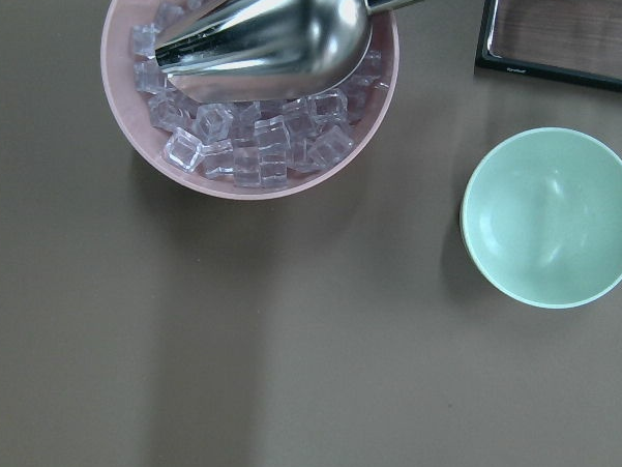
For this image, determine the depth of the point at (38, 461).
Maybe 39.8 centimeters.
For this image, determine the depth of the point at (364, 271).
Maybe 40.5 centimeters.
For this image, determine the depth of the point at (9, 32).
Maybe 41.9 centimeters.
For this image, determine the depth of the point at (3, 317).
Maybe 40.5 centimeters.
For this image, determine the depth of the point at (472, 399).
Maybe 39.9 centimeters.
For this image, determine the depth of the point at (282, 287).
Maybe 40.5 centimeters.
